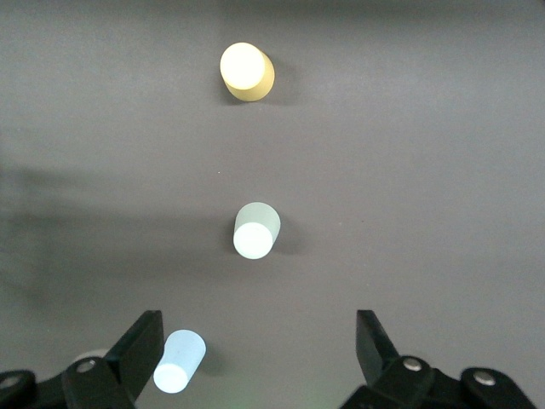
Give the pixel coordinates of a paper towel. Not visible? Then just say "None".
None
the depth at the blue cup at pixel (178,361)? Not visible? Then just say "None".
53.5 cm
